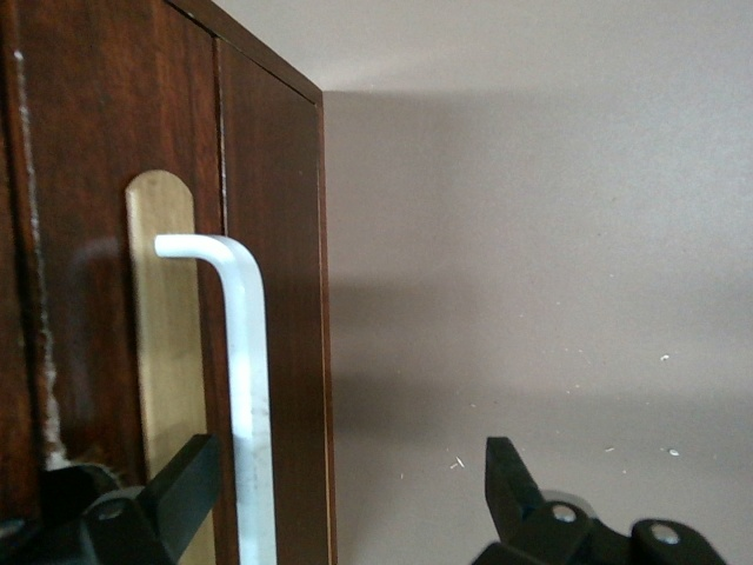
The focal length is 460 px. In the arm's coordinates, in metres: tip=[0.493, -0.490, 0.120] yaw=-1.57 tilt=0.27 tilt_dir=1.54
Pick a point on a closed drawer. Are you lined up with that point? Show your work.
Closed drawer: at (105, 236)
Where the gripper would land: (418, 368)
Gap right in the image ≈ -0.059 m
Gap up in the image ≈ 0.080 m
Image right, in the arm's axes = (cos(yaw), sin(yaw)) = (cos(-1.57), sin(-1.57)) = (0.001, -1.000)
Image up, in the arm's axes = (-sin(yaw), cos(yaw)) = (1.000, 0.001)
Move = gap right * image right + gap up * image up = -0.059 * (0.001, -1.000) + 0.080 * (1.000, 0.001) = (0.080, 0.059) m
Target = tip + move = (0.493, -0.490) + (0.080, 0.059) = (0.573, -0.431) m
Distance to move = sqrt(0.080^2 + 0.059^2) = 0.099 m
Lined up (within 0.02 m)? 0.099 >= 0.02, so no
